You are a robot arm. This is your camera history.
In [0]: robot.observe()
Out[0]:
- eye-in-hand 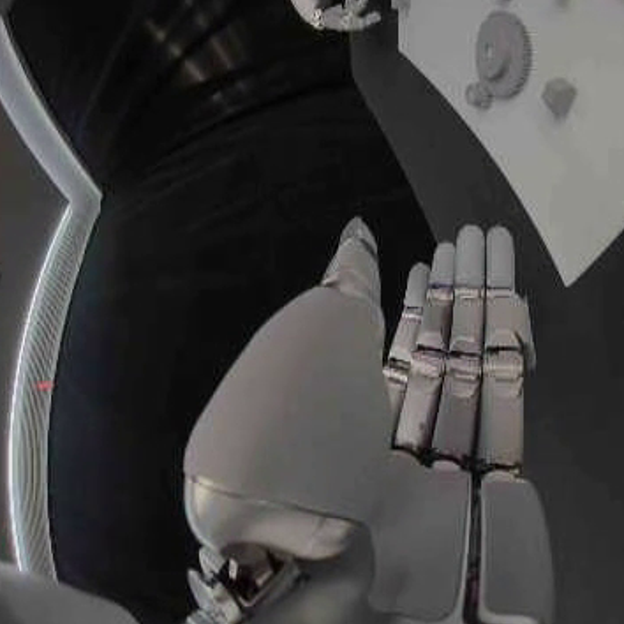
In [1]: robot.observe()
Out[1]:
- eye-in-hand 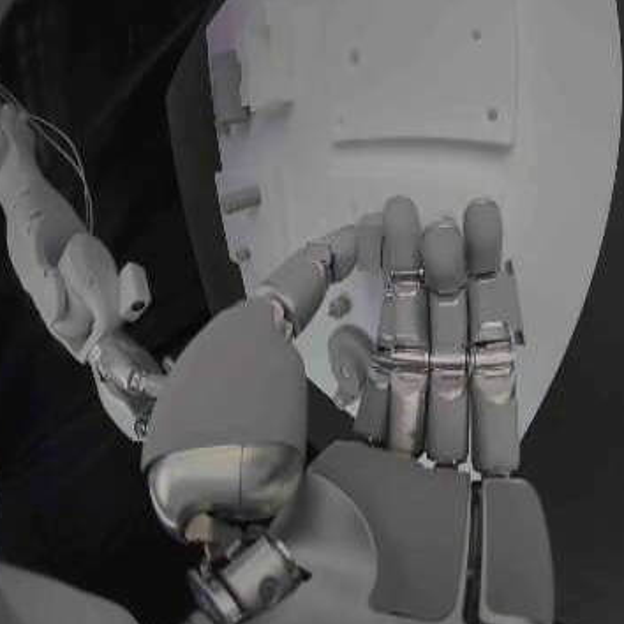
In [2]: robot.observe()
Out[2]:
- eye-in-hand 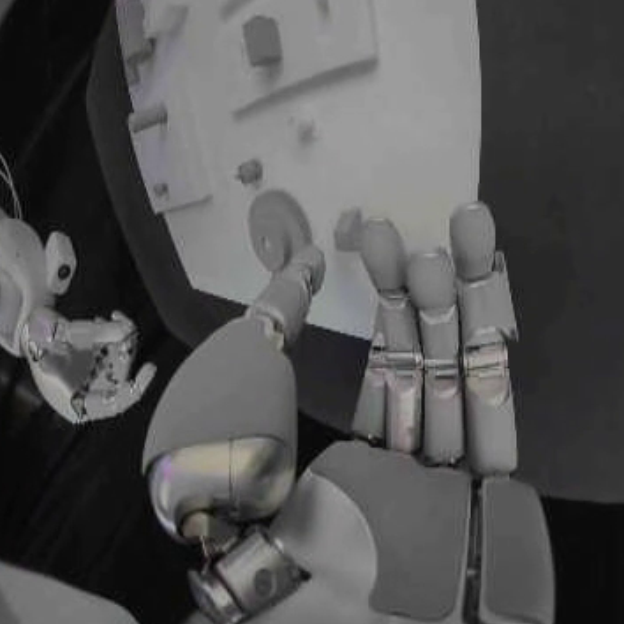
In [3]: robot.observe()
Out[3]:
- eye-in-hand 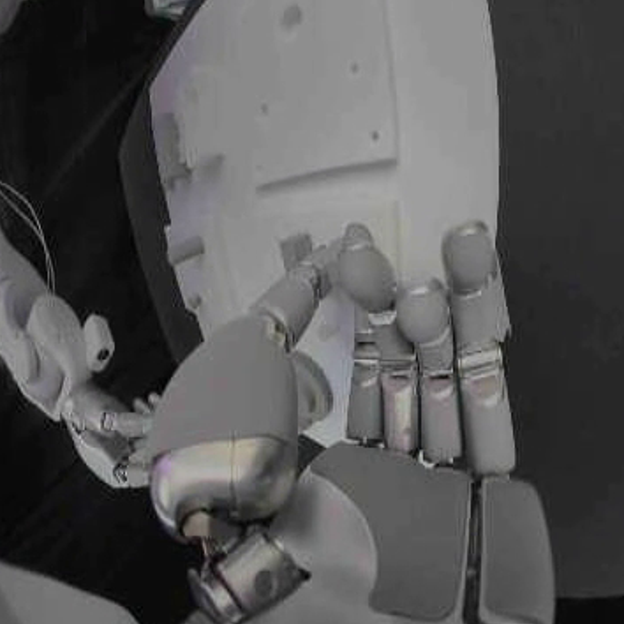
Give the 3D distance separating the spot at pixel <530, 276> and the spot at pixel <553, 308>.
2.0 cm.

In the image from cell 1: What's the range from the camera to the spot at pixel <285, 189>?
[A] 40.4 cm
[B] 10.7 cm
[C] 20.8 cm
[C]

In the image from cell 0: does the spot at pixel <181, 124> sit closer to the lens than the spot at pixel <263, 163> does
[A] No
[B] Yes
[A]

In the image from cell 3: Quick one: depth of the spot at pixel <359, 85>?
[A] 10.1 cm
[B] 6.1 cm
[A]

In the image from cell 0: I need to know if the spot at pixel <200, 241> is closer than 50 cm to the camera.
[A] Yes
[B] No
[B]

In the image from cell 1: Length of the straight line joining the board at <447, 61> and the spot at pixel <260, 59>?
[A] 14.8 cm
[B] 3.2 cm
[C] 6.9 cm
[A]

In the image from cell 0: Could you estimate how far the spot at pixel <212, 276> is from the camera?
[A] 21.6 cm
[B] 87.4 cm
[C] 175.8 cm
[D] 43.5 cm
[B]

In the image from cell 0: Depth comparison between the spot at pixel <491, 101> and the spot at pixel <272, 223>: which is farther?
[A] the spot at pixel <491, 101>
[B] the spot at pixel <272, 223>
[B]

